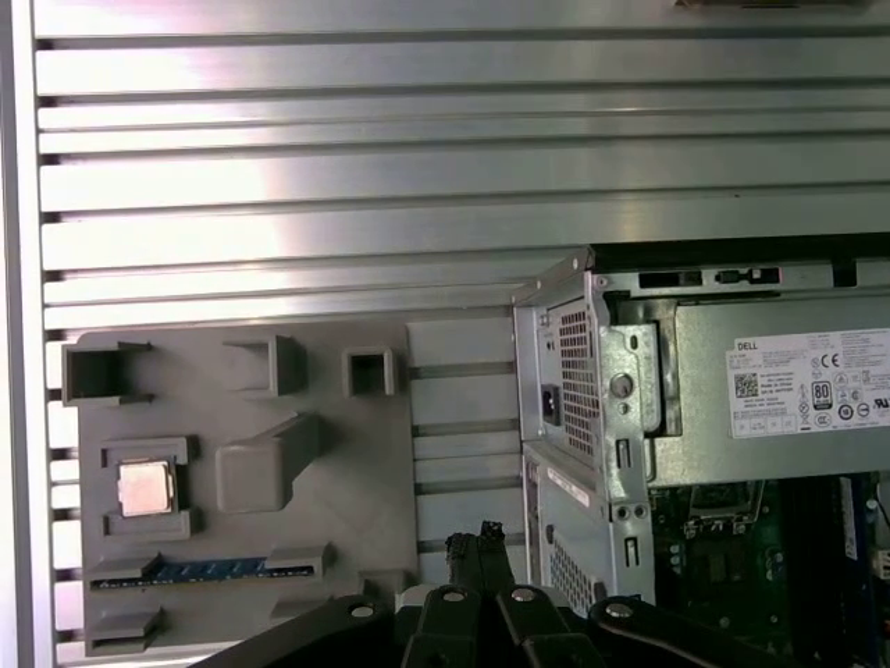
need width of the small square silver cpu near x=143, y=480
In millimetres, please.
34
